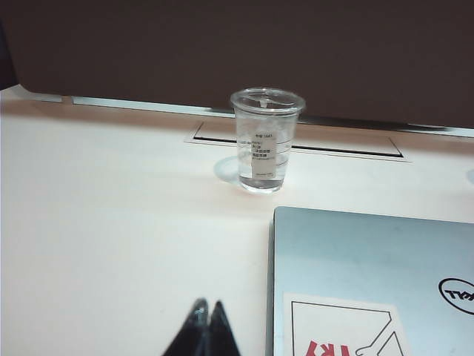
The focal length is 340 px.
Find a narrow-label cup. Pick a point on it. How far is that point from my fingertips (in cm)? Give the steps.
Where the fingertips would meet: at (210, 313), depth ≈ 9.5 cm
Narrow-label cup: at (266, 139), depth ≈ 41.5 cm
Ahead = object depth - fingertip depth = 41.5 - 9.5 = 32.0 cm
Right of the fingertips ≈ 3.8 cm
Down from the fingertips ≈ -8.7 cm
Straight-line distance = √(ahead² + right² + down²) = √(32.0² + 3.8² + (-8.7)²) = 33.4 cm
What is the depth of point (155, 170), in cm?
50.6
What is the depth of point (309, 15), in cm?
59.5
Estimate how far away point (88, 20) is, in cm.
64.3
